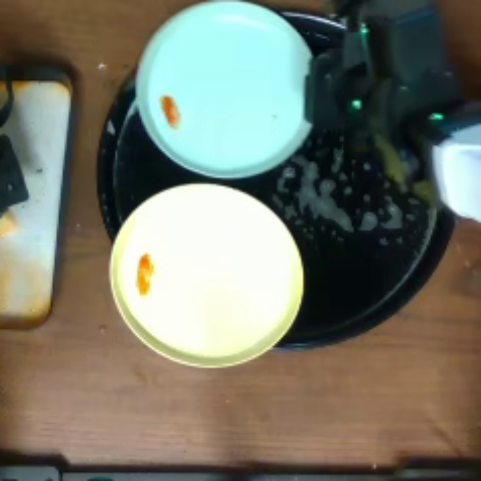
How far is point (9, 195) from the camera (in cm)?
83.3
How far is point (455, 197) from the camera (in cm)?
64.1
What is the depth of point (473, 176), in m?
0.61
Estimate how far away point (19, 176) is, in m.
0.84
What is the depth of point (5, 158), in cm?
83.7
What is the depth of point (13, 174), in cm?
83.6
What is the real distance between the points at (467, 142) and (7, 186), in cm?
40.7
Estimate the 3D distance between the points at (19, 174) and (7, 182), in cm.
1.3
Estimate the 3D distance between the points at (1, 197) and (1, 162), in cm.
3.1
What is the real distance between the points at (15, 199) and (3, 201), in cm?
1.1
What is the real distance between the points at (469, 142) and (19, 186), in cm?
39.9
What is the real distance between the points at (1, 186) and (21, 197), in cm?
2.0
